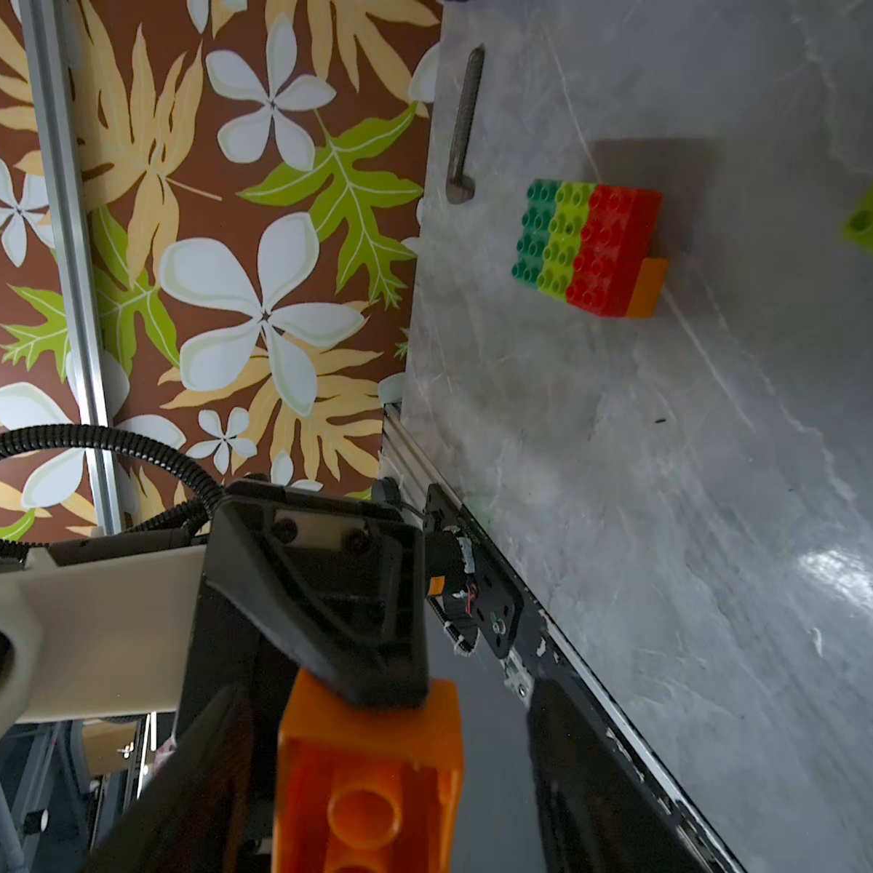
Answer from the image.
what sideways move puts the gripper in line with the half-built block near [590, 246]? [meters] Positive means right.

+0.124

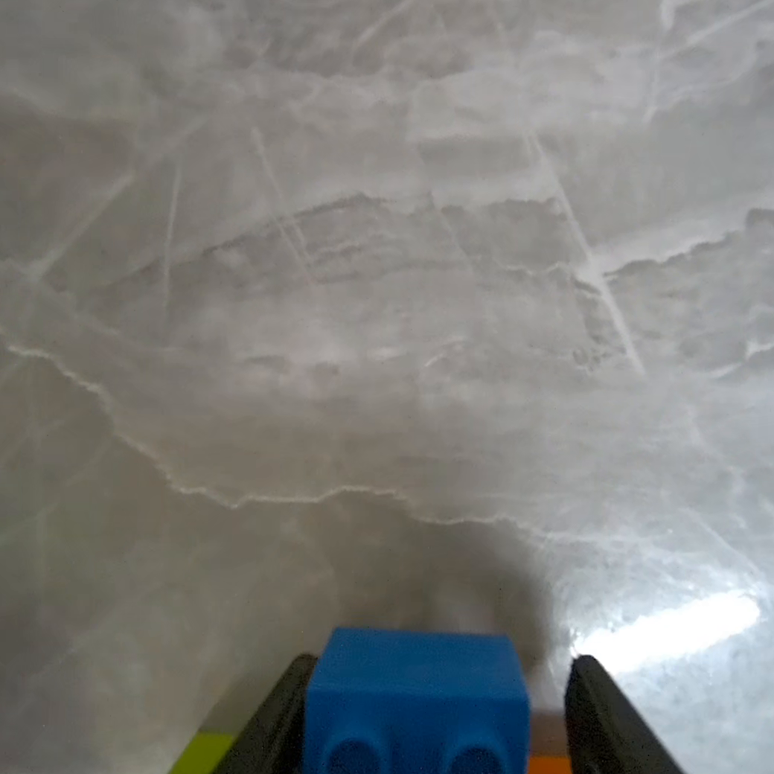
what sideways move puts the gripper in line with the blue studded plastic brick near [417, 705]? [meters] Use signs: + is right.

-0.004

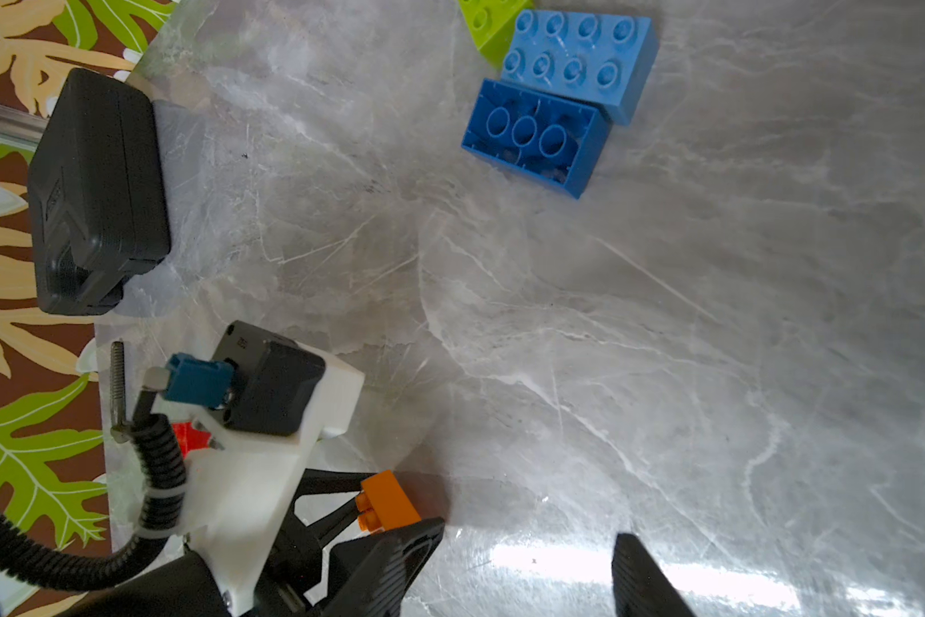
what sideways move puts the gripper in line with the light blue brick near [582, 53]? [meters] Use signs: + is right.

+0.036

